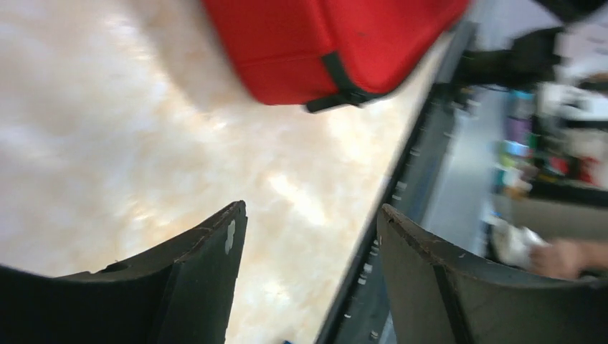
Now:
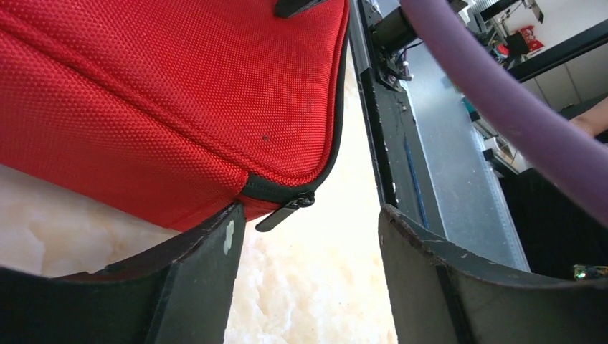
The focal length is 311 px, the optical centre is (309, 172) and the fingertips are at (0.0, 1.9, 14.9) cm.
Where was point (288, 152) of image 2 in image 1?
[367, 58]
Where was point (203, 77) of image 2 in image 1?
out of view
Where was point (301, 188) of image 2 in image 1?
[360, 90]
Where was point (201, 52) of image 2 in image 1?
out of view
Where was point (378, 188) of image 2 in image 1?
[385, 176]
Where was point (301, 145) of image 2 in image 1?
[378, 62]
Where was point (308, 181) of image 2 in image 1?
[366, 91]
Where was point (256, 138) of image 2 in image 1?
[357, 33]
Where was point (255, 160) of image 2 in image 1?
[346, 43]
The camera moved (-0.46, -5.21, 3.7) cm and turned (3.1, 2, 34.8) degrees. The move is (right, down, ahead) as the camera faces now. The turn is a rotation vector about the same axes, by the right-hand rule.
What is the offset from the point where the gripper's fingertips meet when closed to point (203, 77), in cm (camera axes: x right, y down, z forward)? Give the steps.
Match in image 1: out of view, so can't triangulate
Depth by eye ≈ 13.5 cm
Right of the camera = (x - centre x) × depth / focal length = (203 - 309) × 13.5 / 311 = -4.6 cm
Down from the camera = (y - centre y) × depth / focal length = (77 - 172) × 13.5 / 311 = -4.1 cm
Offset = (right, down, depth) - fingertips = (-4.6, -4.1, 13.5) - (0.0, 1.9, 14.9) = (-4.6, -6.0, -1.4) cm
Is that point where the fingertips would close? no
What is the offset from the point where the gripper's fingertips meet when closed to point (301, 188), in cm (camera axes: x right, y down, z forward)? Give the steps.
Match in image 1: (360, 90)
Lens distortion: small
Corrected for the turn = (360, 90) rotated by (-3.1, -2, -34.8) degrees = (299, 96)
Shift in y = 96 - 188 = -92 px
Pixels from centre = 96 - 172 = -76 px
Depth = (focal length × move down - pixels from centre × move ahead) / shift = (311 × (-5.21) - (-76) × 3.7) / (-92) = (-1620.31 - (-281.2)) / (-92) = -1339.11 / (-92) = 14.6 cm
Right of the camera = (x - centre x) × depth / focal length = (301 - 309) × 14.6 / 311 = -0.4 cm
Down from the camera = (y - centre y) × depth / focal length = (188 - 172) × 14.6 / 311 = 0.8 cm
Offset = (right, down, depth) - fingertips = (-0.4, 0.8, 14.6) - (0.0, 1.9, 14.9) = (-0.4, -1.1, -0.3) cm
Is that point where the fingertips would close? maybe
